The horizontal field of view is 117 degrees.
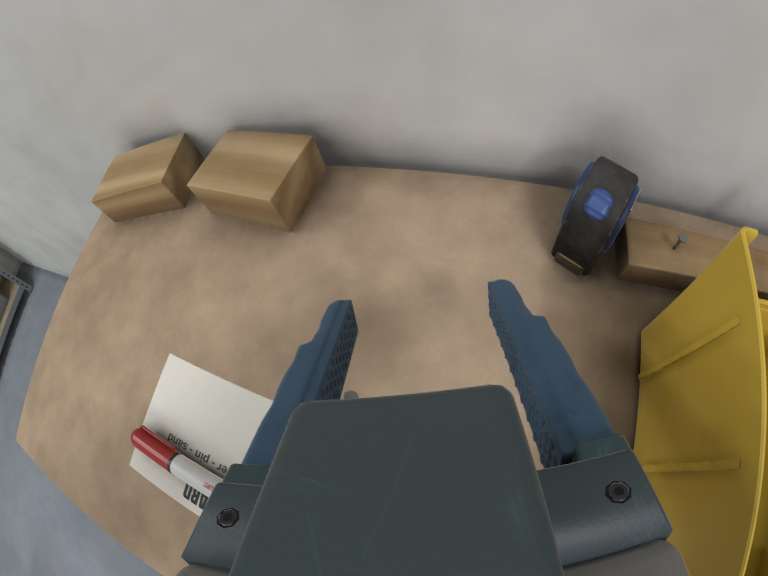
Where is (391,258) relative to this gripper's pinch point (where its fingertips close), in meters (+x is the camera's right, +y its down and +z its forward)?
(-0.011, -0.030, 0.107)

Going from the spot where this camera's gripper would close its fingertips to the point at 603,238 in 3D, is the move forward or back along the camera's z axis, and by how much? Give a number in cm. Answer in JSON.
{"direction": "forward", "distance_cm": 3.4}

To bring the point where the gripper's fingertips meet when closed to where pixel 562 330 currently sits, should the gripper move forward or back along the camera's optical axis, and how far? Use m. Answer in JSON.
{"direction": "forward", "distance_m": 0.062}

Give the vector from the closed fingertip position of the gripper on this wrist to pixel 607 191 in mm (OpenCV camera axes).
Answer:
(118, -67, 26)

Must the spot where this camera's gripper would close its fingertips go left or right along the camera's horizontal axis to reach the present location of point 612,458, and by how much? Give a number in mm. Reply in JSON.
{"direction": "right", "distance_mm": 23}

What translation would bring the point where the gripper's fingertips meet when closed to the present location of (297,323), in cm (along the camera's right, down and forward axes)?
(-7.9, 1.7, 9.8)

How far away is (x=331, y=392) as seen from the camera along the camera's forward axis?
4.71 inches

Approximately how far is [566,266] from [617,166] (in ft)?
0.260

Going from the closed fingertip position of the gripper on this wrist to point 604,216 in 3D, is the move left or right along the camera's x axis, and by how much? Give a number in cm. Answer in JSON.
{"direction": "right", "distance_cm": 11.4}

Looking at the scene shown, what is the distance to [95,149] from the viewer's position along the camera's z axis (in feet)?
1.277

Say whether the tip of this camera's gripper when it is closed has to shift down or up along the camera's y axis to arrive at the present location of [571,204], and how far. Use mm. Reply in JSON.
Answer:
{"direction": "up", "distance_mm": 60}

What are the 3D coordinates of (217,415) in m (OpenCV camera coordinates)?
(-0.121, 0.093, 0.245)

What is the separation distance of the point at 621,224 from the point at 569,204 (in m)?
0.036

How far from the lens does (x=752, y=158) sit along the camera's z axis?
0.580 ft

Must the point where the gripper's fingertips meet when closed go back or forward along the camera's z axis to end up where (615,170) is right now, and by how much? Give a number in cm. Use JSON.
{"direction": "forward", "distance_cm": 3.1}

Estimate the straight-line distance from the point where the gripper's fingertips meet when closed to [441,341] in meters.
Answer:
0.081

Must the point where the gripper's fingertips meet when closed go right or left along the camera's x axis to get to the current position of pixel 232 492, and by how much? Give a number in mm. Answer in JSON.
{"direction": "left", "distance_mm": 46}

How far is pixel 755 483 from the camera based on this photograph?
2.77 inches

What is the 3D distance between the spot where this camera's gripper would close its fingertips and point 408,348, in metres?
0.082

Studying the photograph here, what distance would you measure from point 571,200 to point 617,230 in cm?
3.5
